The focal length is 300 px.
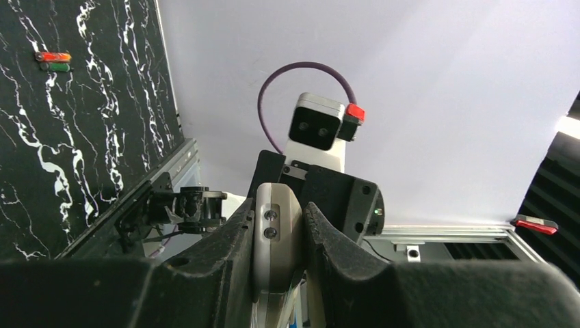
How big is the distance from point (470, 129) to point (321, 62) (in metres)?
0.421

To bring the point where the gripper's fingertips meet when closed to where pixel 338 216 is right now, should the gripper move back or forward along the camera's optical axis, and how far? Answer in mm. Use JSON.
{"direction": "forward", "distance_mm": 98}

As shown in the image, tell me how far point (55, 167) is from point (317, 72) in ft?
1.833

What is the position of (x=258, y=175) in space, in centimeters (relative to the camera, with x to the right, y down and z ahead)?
(-2.2, 0.7, 24.1)

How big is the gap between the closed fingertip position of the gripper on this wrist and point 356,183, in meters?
0.115

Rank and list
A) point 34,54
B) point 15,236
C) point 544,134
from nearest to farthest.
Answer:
point 15,236 < point 34,54 < point 544,134

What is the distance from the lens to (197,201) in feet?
1.746

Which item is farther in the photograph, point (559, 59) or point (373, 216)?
point (559, 59)

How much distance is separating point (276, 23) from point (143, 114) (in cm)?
35.9

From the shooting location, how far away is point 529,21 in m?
0.628

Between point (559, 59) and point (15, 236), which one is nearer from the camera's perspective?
point (15, 236)

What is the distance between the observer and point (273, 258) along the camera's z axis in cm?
11.1

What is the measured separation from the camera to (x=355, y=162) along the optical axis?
32.44 inches

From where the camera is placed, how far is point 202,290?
4.9cm

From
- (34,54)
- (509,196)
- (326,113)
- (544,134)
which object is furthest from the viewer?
(509,196)

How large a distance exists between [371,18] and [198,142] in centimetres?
54.1

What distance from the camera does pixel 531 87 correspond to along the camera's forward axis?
69.1cm

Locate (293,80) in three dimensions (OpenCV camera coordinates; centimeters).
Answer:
(2.2, -21.3, 73.2)

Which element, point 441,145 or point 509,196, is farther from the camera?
point 509,196

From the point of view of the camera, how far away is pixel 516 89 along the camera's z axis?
0.696 metres

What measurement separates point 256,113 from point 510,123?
644 millimetres

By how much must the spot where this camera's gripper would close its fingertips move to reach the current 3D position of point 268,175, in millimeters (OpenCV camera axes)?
(-11, -10, 92)

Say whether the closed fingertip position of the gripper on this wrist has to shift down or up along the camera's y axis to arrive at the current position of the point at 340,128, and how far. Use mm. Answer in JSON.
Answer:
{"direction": "up", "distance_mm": 51}

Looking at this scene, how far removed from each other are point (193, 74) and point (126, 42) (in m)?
0.234

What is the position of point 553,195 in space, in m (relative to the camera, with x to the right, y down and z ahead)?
(2.079, 0.218, 2.255)

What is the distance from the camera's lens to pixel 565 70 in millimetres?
667

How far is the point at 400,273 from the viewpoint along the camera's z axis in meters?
0.033
